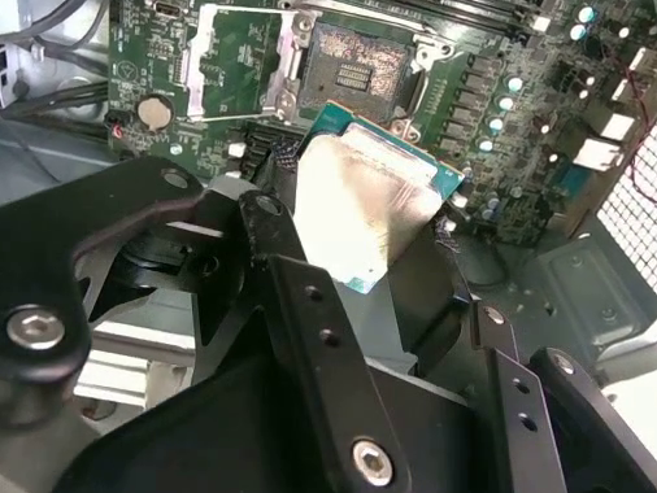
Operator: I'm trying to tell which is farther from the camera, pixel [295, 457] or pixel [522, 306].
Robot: Pixel [522, 306] is the farther one.
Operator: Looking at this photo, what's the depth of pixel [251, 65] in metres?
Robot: Somewhere near 0.30 m.
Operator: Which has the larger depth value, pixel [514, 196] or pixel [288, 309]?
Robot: Pixel [514, 196] is deeper.
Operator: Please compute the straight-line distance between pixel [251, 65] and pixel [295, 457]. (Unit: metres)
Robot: My estimate is 0.27 m.
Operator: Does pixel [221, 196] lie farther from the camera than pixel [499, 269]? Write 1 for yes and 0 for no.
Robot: 0
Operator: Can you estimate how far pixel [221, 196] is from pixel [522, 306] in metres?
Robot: Best guess: 0.25 m.
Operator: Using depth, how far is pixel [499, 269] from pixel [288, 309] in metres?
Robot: Just about 0.29 m.
